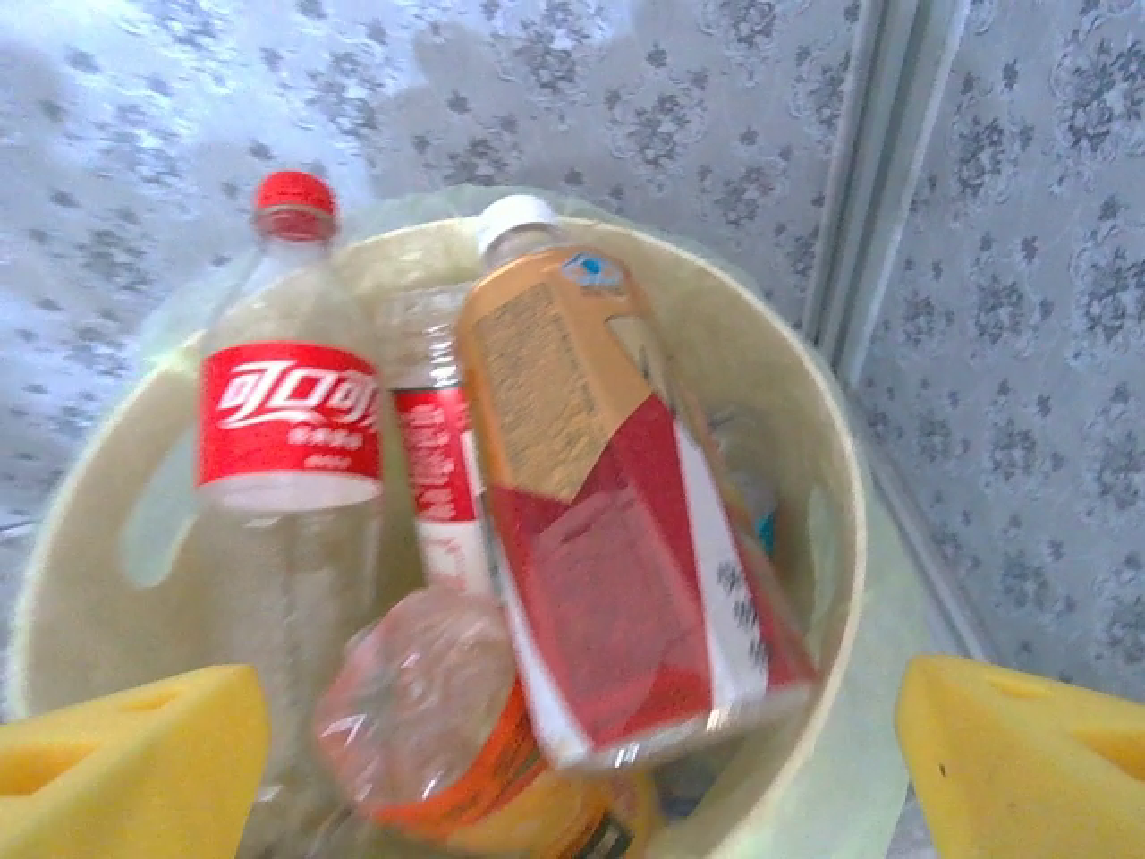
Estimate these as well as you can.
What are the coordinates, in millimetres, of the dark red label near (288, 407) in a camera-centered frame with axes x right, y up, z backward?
(-92, 8, -225)
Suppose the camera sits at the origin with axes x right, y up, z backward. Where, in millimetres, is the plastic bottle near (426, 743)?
(-38, -81, -180)
